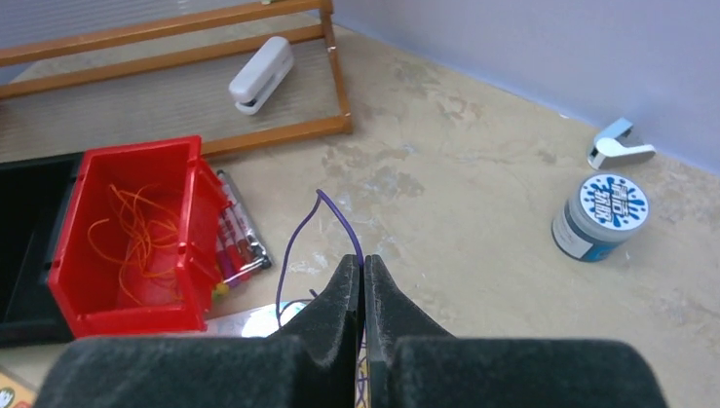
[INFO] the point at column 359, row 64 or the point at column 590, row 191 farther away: the point at column 359, row 64
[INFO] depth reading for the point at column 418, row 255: 0.438 meters
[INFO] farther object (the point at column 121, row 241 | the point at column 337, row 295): the point at column 121, row 241
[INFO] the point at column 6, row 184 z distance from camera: 0.446 meters
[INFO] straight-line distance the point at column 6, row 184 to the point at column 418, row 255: 0.439 meters
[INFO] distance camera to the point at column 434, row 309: 0.409 meters
